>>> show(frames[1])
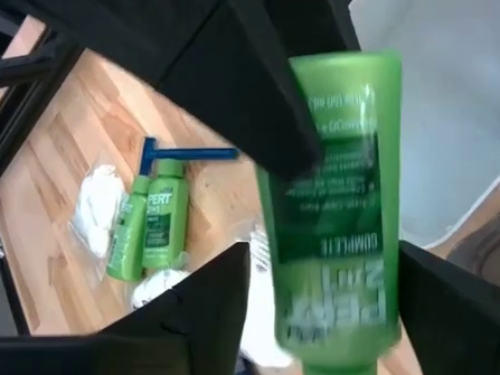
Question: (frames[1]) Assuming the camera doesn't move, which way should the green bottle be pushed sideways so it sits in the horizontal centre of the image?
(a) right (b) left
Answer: (a)

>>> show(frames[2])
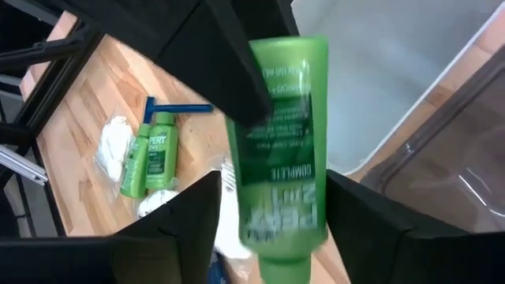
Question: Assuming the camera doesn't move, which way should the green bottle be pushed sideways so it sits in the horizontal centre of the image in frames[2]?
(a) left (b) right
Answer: (b)

